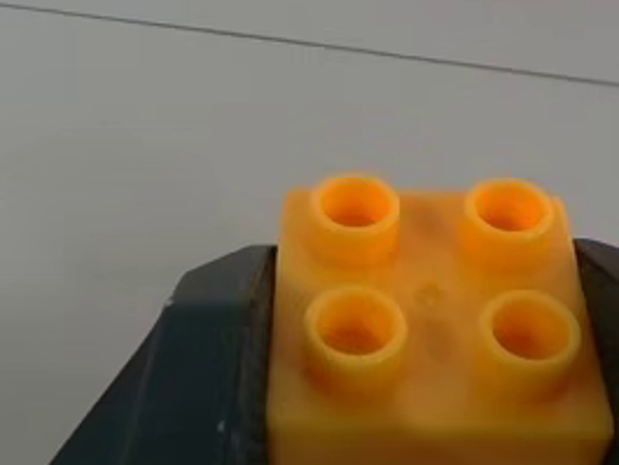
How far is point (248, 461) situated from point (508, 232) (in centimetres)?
3.4

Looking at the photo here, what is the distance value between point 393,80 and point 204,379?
12.3 cm

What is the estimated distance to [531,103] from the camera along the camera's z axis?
0.590 ft

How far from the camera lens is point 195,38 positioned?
191 millimetres

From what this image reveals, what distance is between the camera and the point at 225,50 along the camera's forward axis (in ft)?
0.620

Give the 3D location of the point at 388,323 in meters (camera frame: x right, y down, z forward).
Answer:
(0.007, 0.008, 0.082)

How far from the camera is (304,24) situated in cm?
19.7

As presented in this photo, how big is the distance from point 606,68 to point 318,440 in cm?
13.6

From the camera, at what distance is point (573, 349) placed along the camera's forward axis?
78mm

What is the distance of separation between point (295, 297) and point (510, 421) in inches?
0.91

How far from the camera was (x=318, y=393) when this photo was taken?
0.081m

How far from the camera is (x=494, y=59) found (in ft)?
0.625

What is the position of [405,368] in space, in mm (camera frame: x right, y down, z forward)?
(9, 12, 83)

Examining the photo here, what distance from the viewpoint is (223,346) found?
73 mm

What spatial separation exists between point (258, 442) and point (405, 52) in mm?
130

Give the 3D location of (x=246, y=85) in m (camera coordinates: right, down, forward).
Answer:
(-0.012, -0.029, 0.180)

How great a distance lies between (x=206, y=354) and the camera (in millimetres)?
73
